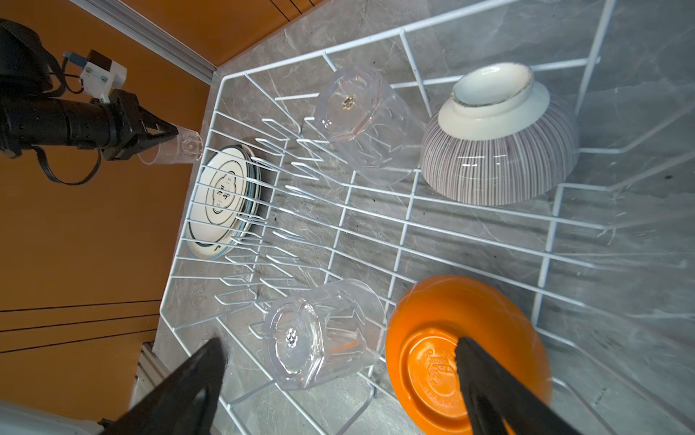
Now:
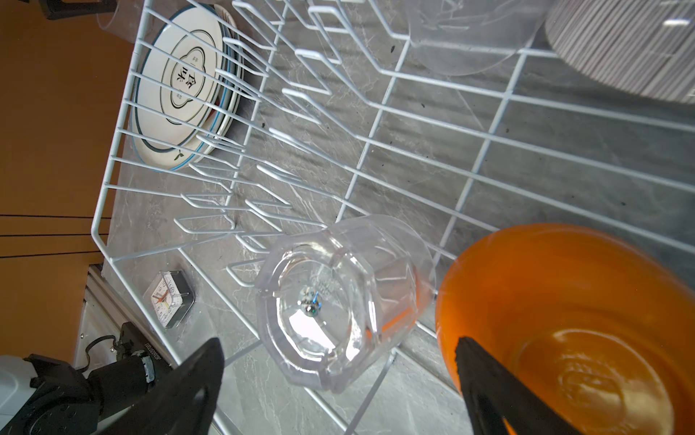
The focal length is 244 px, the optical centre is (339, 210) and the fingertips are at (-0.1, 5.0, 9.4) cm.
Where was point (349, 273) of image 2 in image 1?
[308, 316]
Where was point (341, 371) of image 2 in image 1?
[307, 376]
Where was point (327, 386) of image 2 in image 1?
[300, 387]
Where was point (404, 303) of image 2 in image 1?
[352, 335]
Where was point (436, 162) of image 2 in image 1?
[379, 240]
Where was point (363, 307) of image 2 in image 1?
[315, 335]
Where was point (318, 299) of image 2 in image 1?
[295, 335]
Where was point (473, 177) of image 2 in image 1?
[400, 249]
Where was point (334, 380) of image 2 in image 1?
[303, 382]
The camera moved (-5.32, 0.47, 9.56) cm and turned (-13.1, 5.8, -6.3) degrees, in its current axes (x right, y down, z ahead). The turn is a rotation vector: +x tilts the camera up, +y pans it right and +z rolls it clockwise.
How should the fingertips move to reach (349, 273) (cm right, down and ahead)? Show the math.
In image 1: (308, 316)
Lens distortion: small
Without the rotation = (308, 316) rotated by (13.1, -5.8, 6.3) degrees = (277, 251)
Disparity in x = 277 - 349 = -72 px
Pixels from centre = 277 - 339 = -62 px
Depth = (focal length * move right - pixels from centre * move ahead) / disparity = (244 * (-5.32) - (-62) * 9.56) / (-72) = (-1298.08 - (-592.72)) / (-72) = -705.36 / (-72) = 9.8 cm
Right of the camera = (x - centre x) * depth / focal length = (349 - 339) * 9.8 / 244 = 0.4 cm
Down from the camera = (y - centre y) * depth / focal length = (273 - 210) * 9.8 / 244 = 2.5 cm
Offset = (right, down, depth) - fingertips = (0.4, 2.5, 9.8) - (-0.1, 5.0, 9.4) = (0.5, -2.5, 0.4) cm
Between the fingers? no
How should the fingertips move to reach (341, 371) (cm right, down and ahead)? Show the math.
In image 1: (307, 376)
Lens distortion: small, but non-square pixels can throw off triangulation
Depth ~ 10.2 cm
Right of the camera ~ 0.1 cm
Down from the camera ~ 6.3 cm
Offset = (right, down, depth) - fingertips = (0.1, 6.3, 10.2) - (-0.1, 5.0, 9.4) = (0.2, 1.3, 0.8) cm
Between the fingers? maybe
